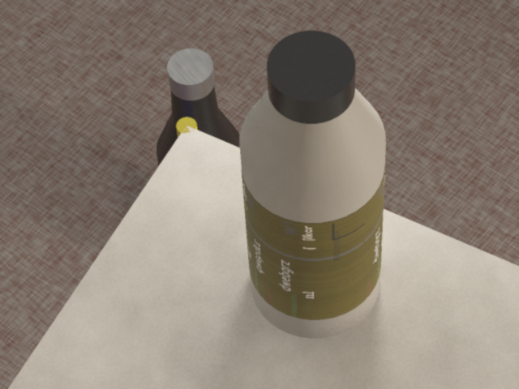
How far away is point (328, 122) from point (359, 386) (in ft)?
0.43

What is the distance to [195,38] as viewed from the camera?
1.47 meters

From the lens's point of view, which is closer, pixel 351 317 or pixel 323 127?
pixel 323 127

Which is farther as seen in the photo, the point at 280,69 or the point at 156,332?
the point at 156,332

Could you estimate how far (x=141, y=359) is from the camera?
70.2cm

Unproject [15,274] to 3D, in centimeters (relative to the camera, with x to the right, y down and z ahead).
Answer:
(-18.5, 6.0, 134.8)

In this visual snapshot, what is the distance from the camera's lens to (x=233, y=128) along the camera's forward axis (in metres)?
1.23

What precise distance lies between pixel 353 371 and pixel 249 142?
118 mm

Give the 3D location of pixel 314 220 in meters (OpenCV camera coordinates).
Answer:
(0.019, 0.009, 0.631)

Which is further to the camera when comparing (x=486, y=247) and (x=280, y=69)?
(x=486, y=247)

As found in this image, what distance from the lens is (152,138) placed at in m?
1.41

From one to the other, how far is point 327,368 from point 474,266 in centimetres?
7.6

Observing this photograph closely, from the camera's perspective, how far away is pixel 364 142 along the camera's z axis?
2.032 feet

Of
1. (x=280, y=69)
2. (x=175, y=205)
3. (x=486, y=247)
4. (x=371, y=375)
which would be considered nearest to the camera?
(x=280, y=69)

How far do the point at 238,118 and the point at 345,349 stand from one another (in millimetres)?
731

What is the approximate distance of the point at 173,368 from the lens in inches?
27.52

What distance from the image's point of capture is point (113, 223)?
137.0cm

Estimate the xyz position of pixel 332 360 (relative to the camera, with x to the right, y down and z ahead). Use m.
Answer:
(0.029, 0.065, 0.698)

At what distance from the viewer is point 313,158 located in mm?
612

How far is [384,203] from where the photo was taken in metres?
1.37

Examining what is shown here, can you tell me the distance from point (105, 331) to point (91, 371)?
19 mm

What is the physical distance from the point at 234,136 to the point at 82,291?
515mm

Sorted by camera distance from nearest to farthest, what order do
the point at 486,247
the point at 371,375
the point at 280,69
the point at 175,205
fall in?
the point at 280,69 → the point at 371,375 → the point at 175,205 → the point at 486,247
